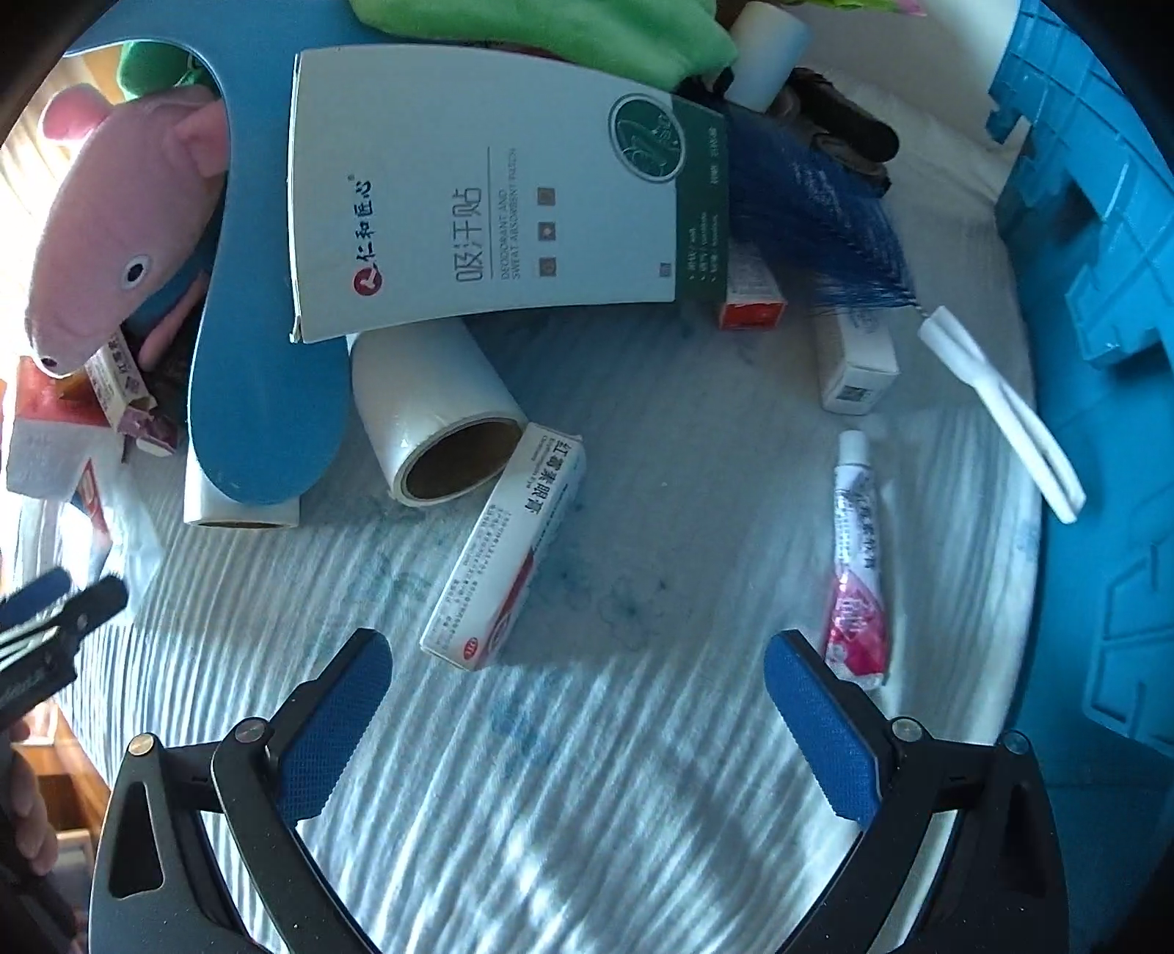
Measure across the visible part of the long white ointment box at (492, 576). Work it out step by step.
Physical span ≈ 6.9 cm
Edge pixels: (450, 664), (563, 433)
Span in the image = √((563 − 450)² + (664 − 433)²) = 257 px
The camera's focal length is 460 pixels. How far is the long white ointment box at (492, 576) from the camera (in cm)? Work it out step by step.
Depth = focal length × physical span / span in the image = 460 × 6.9 / 257 = 12.4 cm
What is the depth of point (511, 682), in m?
0.128
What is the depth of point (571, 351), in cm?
15.6
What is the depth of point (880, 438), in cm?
13.9
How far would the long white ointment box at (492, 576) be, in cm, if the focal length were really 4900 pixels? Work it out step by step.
Depth = focal length × physical span / span in the image = 4900 × 6.9 / 257 = 131.6 cm
